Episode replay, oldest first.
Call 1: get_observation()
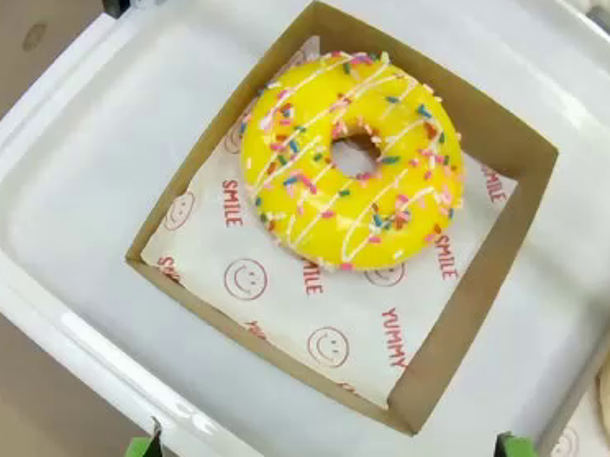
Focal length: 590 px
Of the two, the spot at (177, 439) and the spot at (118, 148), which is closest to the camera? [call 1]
The spot at (177, 439).

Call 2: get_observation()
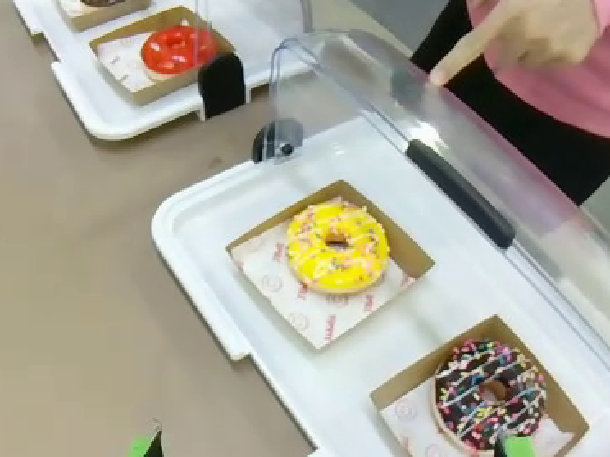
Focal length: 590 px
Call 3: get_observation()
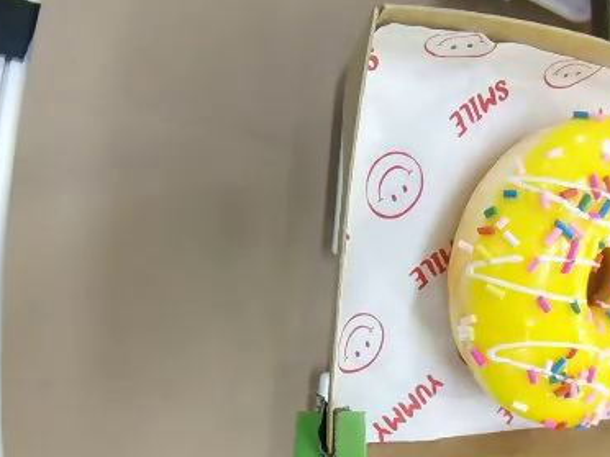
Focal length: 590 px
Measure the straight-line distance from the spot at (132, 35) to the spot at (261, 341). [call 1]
5.8 inches.

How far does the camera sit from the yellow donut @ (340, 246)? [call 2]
21.5 inches.

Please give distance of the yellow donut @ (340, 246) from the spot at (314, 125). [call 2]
5.3 inches.

